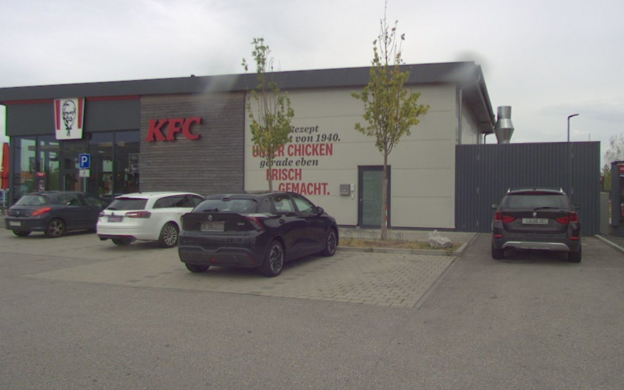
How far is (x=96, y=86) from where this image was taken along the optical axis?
22506 millimetres

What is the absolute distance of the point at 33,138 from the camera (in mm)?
24822

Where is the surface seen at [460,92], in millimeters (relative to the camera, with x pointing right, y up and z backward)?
(5724, 3823, -17808)

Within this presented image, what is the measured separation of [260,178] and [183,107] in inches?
194

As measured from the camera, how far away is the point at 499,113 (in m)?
24.7

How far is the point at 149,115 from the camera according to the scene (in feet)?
71.0

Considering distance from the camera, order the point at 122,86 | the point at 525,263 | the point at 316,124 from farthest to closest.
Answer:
the point at 122,86
the point at 316,124
the point at 525,263

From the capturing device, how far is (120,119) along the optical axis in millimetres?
22318

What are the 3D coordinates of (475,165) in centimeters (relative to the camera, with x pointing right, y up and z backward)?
(570, 100, -1605)

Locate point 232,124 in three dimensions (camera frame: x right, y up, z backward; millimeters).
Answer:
(-3269, 2876, -19934)

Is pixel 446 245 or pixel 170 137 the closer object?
pixel 446 245

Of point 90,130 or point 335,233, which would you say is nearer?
point 335,233

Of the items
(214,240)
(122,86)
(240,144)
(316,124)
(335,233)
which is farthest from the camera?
(122,86)

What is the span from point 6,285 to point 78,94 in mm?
17011

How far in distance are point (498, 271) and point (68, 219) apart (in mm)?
13816

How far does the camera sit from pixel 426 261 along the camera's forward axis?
33.2ft

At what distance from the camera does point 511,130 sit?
2432cm

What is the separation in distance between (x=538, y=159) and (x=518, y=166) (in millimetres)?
657

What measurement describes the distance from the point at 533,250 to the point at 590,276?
1774 millimetres

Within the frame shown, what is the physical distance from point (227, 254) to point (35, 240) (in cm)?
1093

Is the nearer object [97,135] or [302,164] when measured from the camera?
[302,164]

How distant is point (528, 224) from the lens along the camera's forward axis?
9.22m

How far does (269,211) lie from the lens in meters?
8.51
